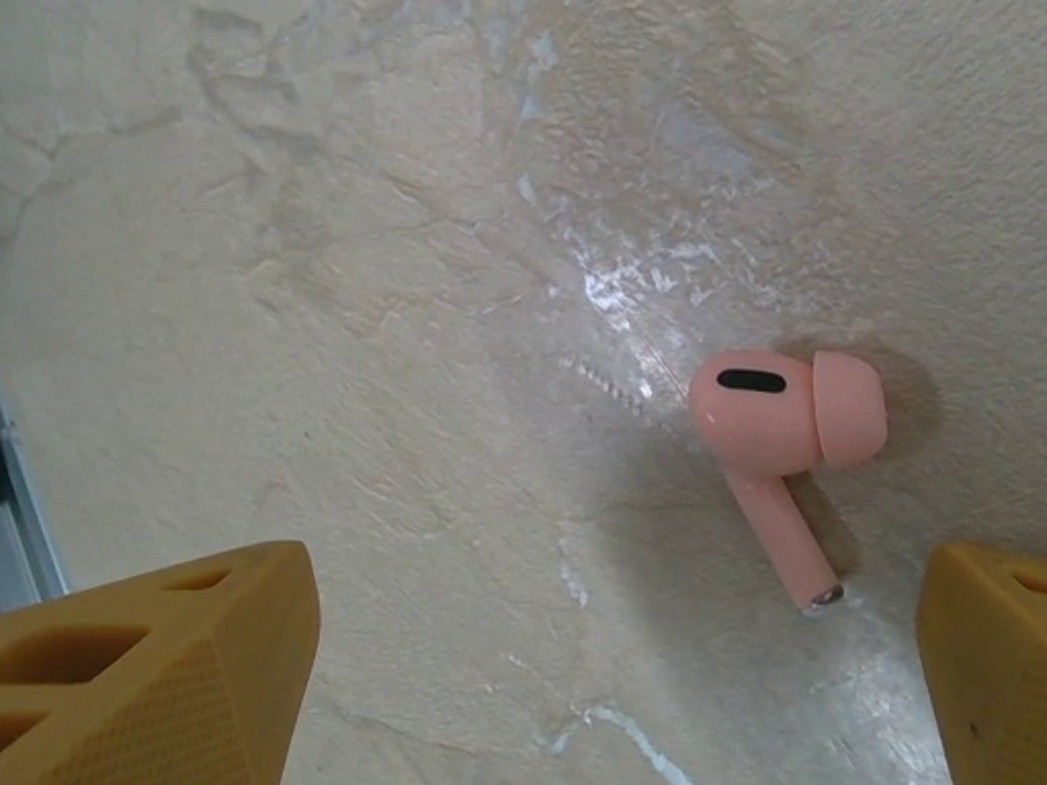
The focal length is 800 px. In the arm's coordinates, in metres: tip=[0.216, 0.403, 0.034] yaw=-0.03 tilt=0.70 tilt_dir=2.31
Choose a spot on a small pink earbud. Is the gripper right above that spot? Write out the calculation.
Small pink earbud: pixel (773, 415)
Where the gripper would land: (699, 552)
Gap right in the image: about 0.015 m
Gap up in the image: about 0.021 m
Image right, in the arm's axes = (cos(yaw), sin(yaw)) = (cos(-0.03), sin(-0.03)) = (1.000, -0.030)
Image up, in the arm's axes = (-sin(yaw), cos(yaw)) = (0.030, 1.000)
Move = gap right * image right + gap up * image up = 0.015 * (1.000, -0.030) + 0.021 * (0.030, 1.000) = (0.016, 0.021) m
Target = tip + move = (0.216, 0.403) + (0.016, 0.021) = (0.232, 0.424) m
Distance to move = sqrt(0.016^2 + 0.021^2) = 0.026 m
Lined up (within 0.02 m)? 0.026 >= 0.02, so no
